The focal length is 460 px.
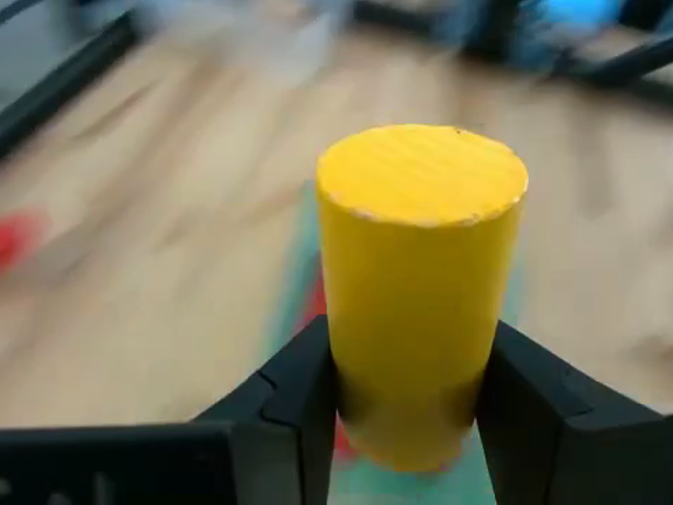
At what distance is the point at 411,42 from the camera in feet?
1.830

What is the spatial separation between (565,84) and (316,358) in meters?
0.588

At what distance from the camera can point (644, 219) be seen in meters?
0.416

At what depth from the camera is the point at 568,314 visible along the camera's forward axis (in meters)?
0.335

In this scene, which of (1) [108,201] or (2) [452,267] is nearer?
(2) [452,267]

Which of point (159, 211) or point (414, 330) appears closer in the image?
point (414, 330)

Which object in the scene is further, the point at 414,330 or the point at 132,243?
the point at 132,243

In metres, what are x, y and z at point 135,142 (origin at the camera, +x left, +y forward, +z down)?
(0.168, 0.386, -0.092)

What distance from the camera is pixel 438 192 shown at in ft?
0.212

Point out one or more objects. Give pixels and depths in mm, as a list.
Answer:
- yellow cylinder (419, 281): 64 mm

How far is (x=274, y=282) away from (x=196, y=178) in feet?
0.386

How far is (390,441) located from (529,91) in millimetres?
544

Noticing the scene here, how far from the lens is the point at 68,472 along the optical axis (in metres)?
0.037

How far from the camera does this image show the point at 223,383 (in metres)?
0.270

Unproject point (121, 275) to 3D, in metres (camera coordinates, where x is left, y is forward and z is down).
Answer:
(0.143, 0.306, 0.015)

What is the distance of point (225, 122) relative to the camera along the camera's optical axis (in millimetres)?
417

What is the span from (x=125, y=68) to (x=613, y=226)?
486mm

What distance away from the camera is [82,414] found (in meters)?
0.249
